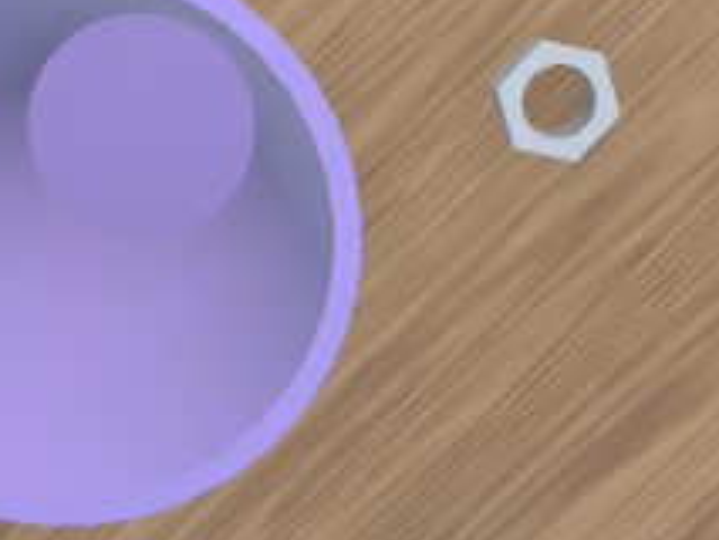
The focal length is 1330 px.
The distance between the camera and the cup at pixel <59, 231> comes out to 23cm.
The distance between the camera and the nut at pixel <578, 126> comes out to 24cm.
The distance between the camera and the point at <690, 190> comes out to 25cm.
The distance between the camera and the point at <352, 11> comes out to 23cm.
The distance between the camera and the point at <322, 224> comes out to 15cm.
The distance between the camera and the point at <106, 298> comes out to 21cm.
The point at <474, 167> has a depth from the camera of 24cm.
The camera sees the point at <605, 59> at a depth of 24cm.
